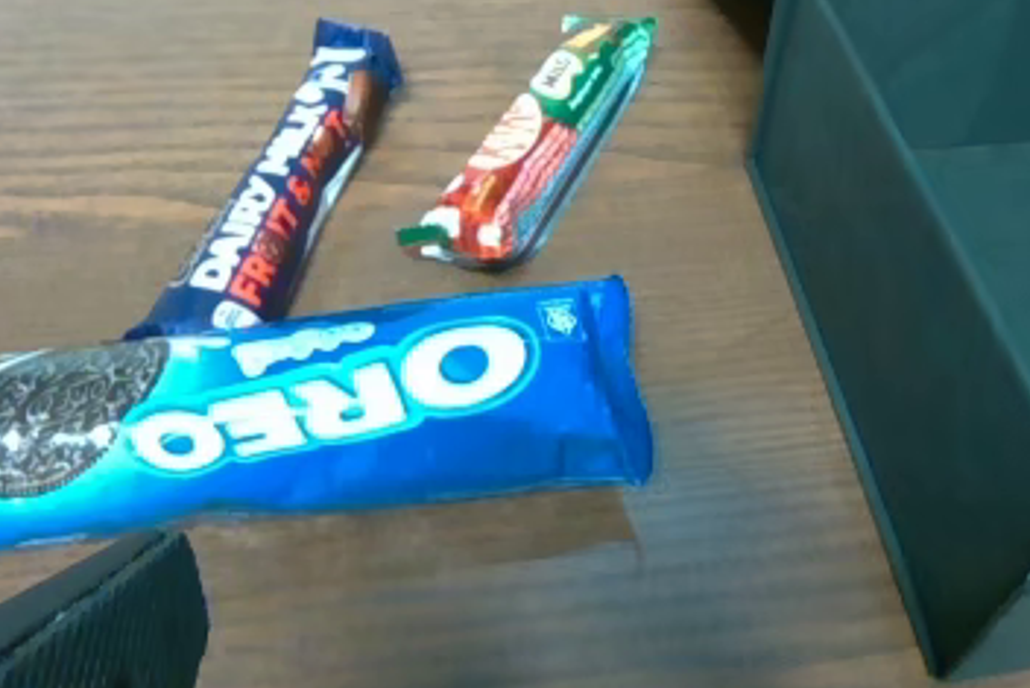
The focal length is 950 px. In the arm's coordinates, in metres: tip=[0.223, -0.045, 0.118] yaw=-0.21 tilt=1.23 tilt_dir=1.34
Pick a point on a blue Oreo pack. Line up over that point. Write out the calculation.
Blue Oreo pack: pixel (457, 396)
Spot straight below the gripper: below the picture
Error right in the picture ≈ -0.034 m
Error up in the picture ≈ 0.086 m
Picture right, in the arm's axes = (cos(yaw), sin(yaw)) = (cos(-0.21), sin(-0.21)) = (0.978, -0.208)
Picture up, in the arm's axes = (-sin(yaw), cos(yaw)) = (0.208, 0.978)
Move = error right × picture right + error up × picture up = -0.034 × (0.978, -0.208) + 0.086 × (0.208, 0.978) = (-0.015, 0.091) m
New position = tip + move = (0.223, -0.045) + (-0.015, 0.091) = (0.208, 0.046) m
Distance to move = √((-0.015)² + 0.091²) = 0.092 m
Lined up already (within 0.02 m)? 0.092 ≥ 0.02, so no
